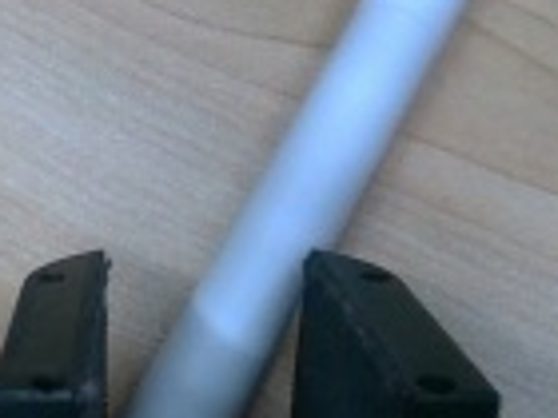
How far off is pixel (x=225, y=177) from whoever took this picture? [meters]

approximately 0.122 m

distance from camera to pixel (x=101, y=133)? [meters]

approximately 0.123 m

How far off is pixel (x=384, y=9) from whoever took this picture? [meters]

approximately 0.121 m

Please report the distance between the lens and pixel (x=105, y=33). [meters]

approximately 0.129 m

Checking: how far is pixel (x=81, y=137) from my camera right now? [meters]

approximately 0.123 m

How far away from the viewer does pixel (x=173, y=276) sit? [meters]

approximately 0.116 m

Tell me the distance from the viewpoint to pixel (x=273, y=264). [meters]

approximately 0.109 m

